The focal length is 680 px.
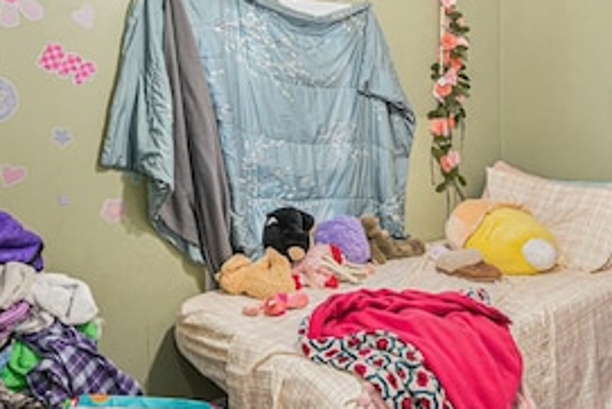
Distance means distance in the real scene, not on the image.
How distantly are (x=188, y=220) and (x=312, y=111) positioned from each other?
78 centimetres

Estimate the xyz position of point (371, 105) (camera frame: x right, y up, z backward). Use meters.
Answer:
(0.31, 0.47, -3.25)

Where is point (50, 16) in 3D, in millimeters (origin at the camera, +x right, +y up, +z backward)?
(-900, 660, -2429)

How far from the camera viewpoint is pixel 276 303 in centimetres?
248

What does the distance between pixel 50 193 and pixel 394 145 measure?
1.65m

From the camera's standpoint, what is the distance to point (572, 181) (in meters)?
3.61

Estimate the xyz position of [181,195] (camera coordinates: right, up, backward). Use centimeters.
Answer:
(-48, 3, -264)

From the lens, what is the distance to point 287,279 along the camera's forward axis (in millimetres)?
2698

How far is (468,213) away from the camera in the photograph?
3327mm

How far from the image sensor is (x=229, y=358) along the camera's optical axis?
229 centimetres

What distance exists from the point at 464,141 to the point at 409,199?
1.62 ft

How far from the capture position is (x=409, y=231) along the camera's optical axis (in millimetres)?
3565

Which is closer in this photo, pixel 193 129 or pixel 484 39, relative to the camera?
pixel 193 129

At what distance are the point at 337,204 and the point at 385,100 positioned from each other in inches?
22.4

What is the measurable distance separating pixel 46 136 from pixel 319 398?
137cm

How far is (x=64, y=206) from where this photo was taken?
98.4 inches

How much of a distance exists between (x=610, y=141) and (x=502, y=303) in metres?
1.38

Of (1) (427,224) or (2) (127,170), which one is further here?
(1) (427,224)

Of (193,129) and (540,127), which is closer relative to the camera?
(193,129)

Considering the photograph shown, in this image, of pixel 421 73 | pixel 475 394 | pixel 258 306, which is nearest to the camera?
pixel 475 394

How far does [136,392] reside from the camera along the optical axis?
2.14 metres

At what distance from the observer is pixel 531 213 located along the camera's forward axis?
337 centimetres

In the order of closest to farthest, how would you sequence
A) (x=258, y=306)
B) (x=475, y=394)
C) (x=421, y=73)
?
(x=475, y=394) < (x=258, y=306) < (x=421, y=73)
